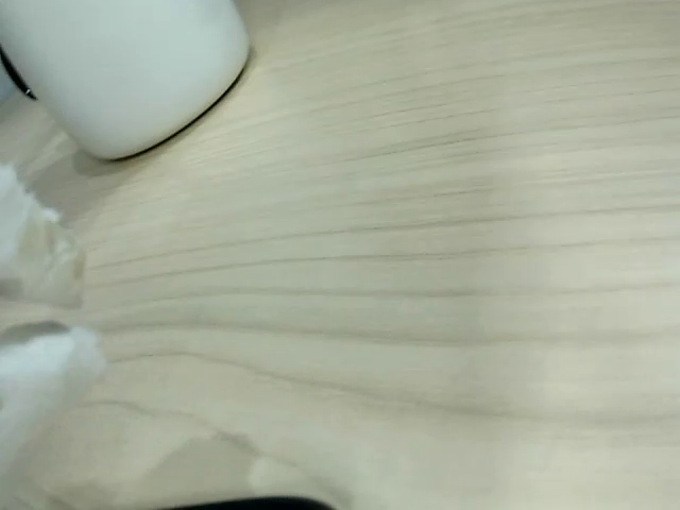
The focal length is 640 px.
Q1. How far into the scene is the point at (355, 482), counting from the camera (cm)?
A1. roughly 10.3 centimetres

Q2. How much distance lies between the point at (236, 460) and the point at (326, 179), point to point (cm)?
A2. roughly 8.1 centimetres

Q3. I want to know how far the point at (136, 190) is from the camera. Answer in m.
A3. roughly 0.224 metres

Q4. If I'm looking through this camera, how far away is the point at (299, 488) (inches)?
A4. roughly 4.2 inches

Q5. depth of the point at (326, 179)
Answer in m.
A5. roughly 0.168 metres

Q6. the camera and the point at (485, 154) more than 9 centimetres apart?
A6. yep

